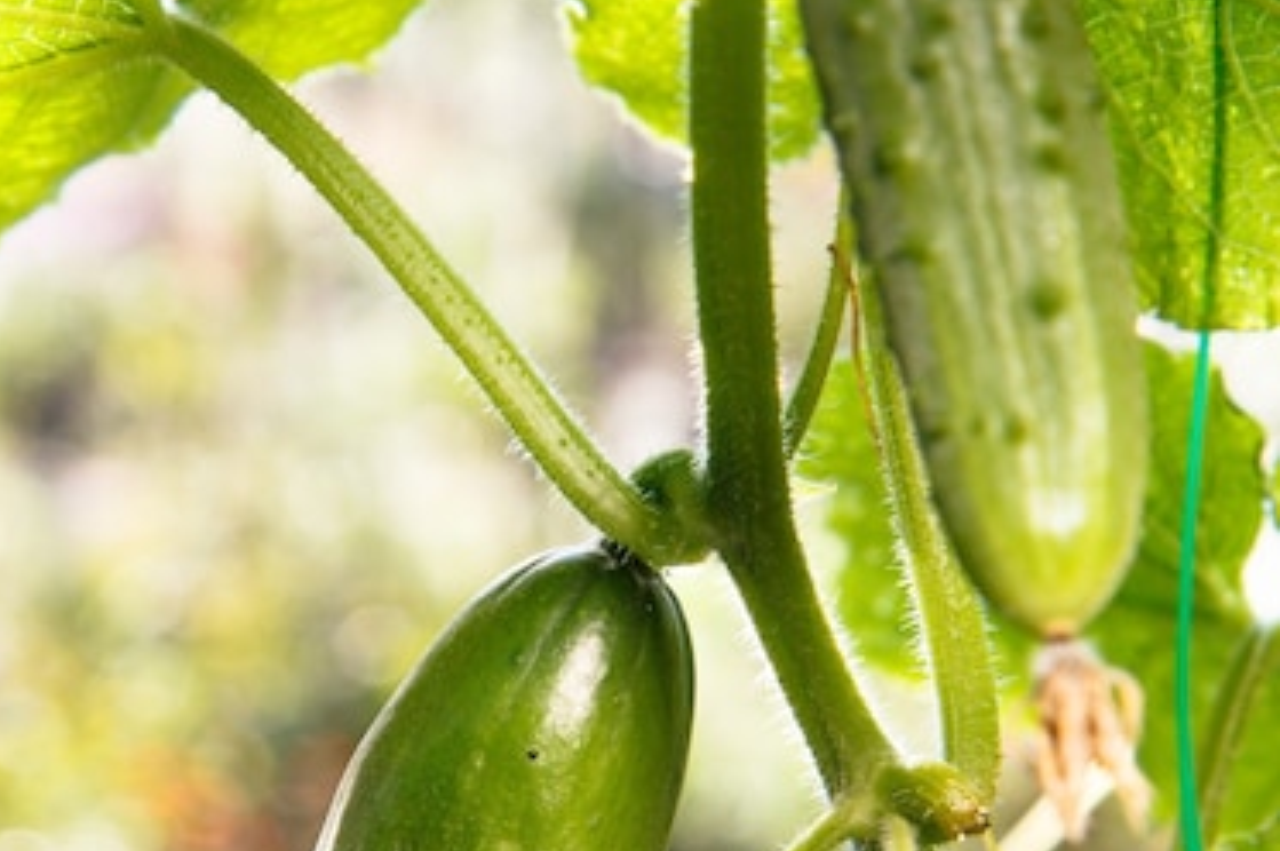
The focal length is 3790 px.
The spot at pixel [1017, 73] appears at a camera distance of 0.339 m.
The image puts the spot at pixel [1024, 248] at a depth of 0.336 m.
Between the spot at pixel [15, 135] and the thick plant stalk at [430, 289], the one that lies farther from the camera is the spot at pixel [15, 135].
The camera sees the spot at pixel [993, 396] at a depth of 0.331 m.
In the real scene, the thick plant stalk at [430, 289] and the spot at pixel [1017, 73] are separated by 0.090 m, point to point.
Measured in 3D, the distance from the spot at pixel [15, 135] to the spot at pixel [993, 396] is 0.190 m.
